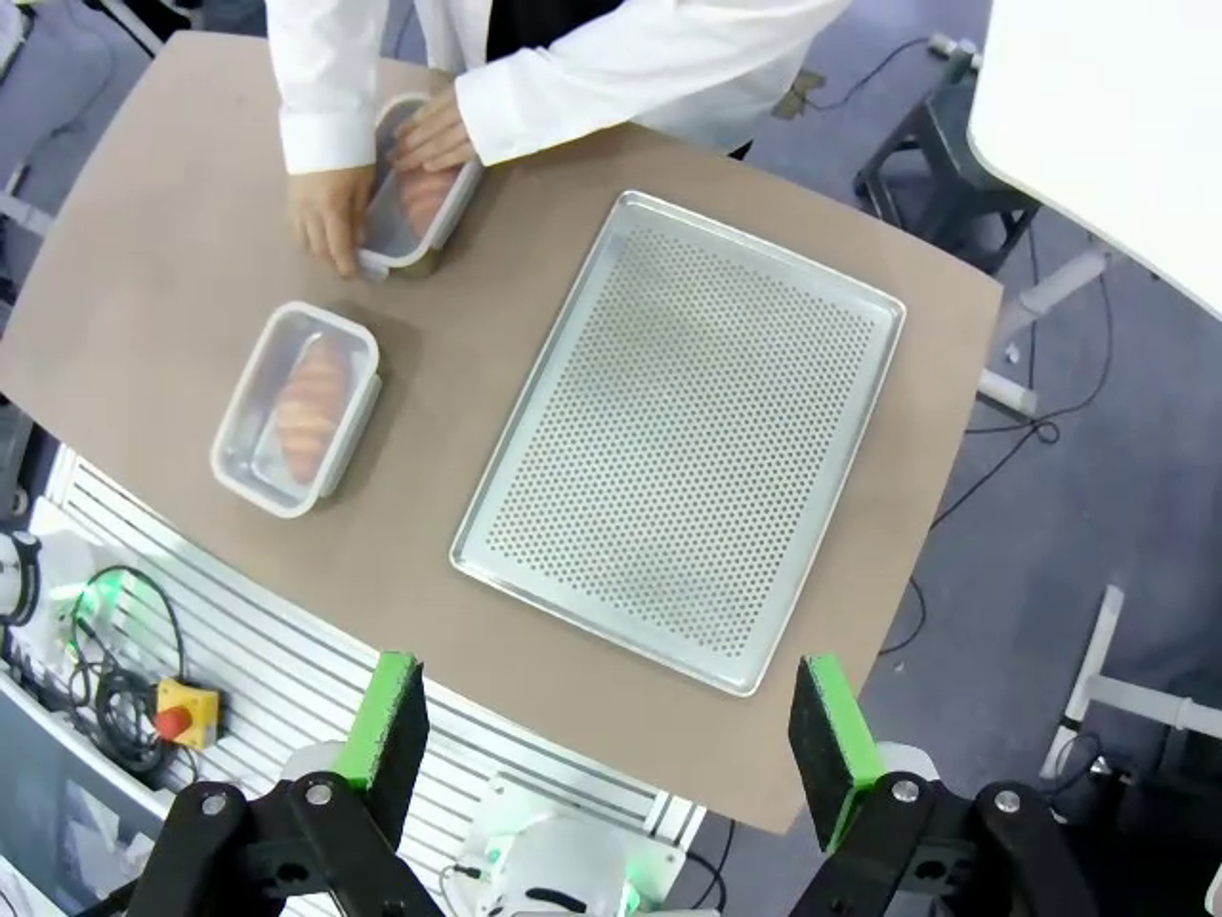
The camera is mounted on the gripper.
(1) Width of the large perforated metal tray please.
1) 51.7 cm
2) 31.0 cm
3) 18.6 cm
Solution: 2)
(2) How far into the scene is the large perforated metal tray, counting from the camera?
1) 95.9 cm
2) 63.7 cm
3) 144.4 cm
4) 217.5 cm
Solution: 2)
